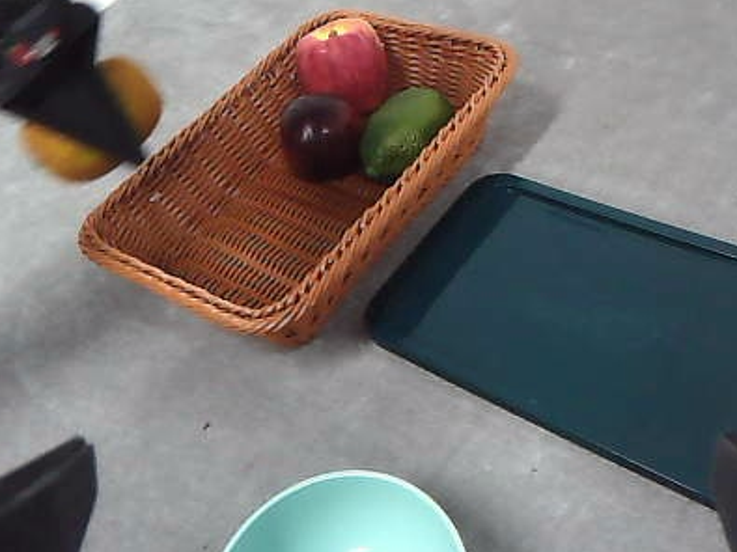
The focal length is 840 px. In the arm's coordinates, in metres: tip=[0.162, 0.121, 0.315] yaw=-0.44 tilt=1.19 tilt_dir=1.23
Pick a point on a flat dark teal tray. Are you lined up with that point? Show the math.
Flat dark teal tray: pixel (627, 334)
Where the gripper would land if lowered vertically: below the picture
Error right in the picture: about 0.066 m
Error up in the picture: about 0.254 m
Picture right, in the arm's axes = (cos(yaw), sin(yaw)) = (cos(-0.44), sin(-0.44)) = (0.905, -0.426)
Picture up, in the arm's axes = (-sin(yaw), cos(yaw)) = (0.426, 0.905)
Move = error right * picture right + error up * picture up = 0.066 * (0.905, -0.426) + 0.254 * (0.426, 0.905) = (0.168, 0.202) m
New position = tip + move = (0.162, 0.121) + (0.168, 0.202) = (0.330, 0.323) m
Length of the move = sqrt(0.168^2 + 0.202^2) = 0.263 m
Lined up (within 0.02 m)? 0.263 >= 0.02, so no
